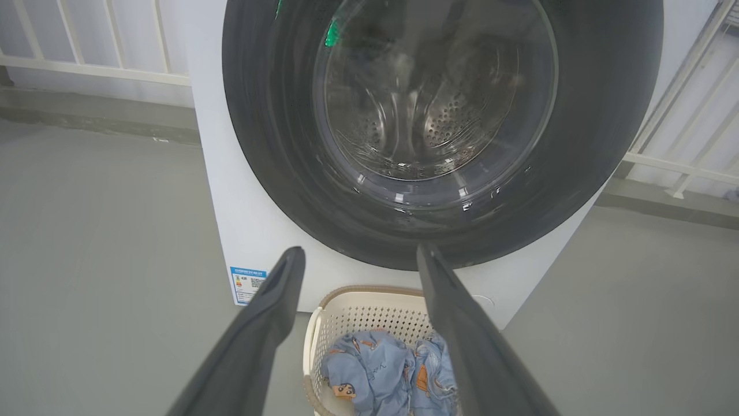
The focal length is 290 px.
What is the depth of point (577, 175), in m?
0.354
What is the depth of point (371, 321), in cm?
54.7
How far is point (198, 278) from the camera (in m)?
0.625
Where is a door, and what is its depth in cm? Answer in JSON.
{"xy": [271, 116], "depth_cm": 33.3}
